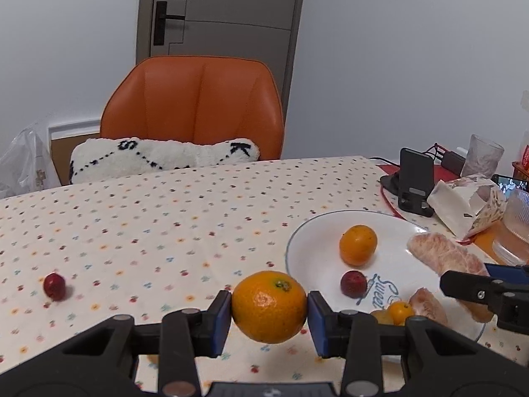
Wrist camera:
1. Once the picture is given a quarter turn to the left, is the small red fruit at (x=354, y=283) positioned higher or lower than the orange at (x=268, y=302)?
Higher
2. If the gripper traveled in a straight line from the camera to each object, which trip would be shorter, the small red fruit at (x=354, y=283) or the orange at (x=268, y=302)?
The orange
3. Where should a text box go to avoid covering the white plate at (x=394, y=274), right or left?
Left
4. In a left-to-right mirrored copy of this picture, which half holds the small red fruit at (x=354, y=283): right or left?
Left
